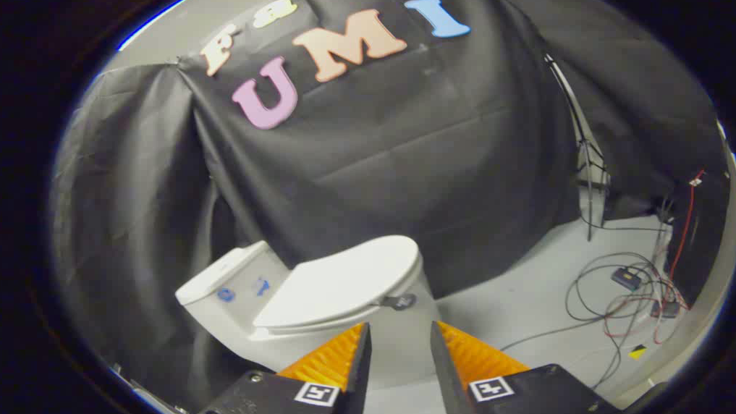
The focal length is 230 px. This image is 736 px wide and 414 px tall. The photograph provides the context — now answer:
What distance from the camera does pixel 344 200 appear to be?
0.78 m

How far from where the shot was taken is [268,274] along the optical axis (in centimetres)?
50.9

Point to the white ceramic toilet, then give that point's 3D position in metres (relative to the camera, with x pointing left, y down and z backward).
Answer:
(338, 318), at (0.046, 0.171, -0.282)

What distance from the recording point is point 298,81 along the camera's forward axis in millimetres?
678

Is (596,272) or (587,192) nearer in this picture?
(596,272)

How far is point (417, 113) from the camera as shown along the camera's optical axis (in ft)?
2.14

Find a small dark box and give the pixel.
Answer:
(626, 277)

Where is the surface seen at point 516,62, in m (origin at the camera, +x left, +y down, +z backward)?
(-0.489, -0.614, -0.537)

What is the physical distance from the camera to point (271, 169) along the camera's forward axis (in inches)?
31.52

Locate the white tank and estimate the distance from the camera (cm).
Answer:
(229, 285), 38.3 cm

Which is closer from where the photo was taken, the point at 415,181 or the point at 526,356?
the point at 526,356

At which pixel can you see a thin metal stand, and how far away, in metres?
[588, 173], 0.574 metres

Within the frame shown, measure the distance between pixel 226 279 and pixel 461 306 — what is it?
0.64m

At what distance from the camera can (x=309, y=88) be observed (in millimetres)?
682

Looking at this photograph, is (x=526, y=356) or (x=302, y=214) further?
(x=302, y=214)

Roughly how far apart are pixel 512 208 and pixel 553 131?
1.345 ft

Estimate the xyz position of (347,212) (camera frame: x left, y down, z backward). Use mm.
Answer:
(69, 20, -786)

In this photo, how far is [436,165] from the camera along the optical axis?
68.8 centimetres

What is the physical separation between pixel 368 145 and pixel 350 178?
133mm

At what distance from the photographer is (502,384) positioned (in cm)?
5.1

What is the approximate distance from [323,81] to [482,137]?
0.56 meters

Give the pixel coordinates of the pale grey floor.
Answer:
[512,303]
